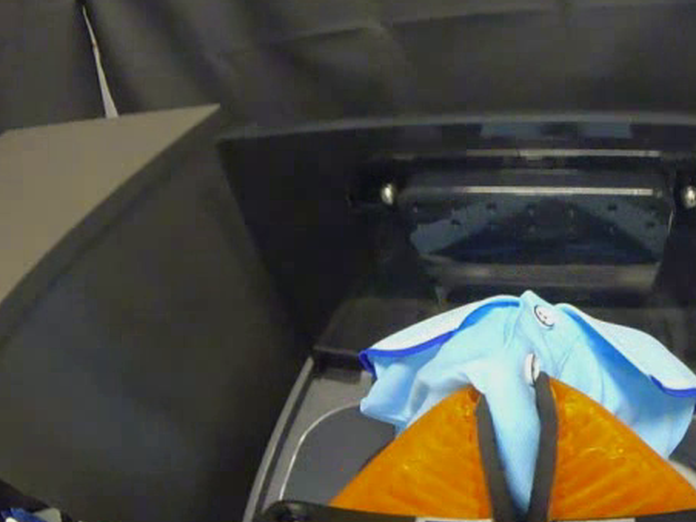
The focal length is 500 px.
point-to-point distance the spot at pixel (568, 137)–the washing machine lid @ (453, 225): 8.6 centimeters
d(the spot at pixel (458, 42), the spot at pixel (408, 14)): 9.9 centimeters
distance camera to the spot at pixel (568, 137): 21.7 centimeters
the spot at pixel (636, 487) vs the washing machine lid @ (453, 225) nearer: the spot at pixel (636, 487)
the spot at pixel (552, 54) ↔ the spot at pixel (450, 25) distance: 17.2 centimeters
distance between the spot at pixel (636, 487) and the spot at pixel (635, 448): 1.6 centimeters
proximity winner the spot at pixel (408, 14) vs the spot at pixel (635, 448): the spot at pixel (635, 448)
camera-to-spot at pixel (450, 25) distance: 69.9 centimeters
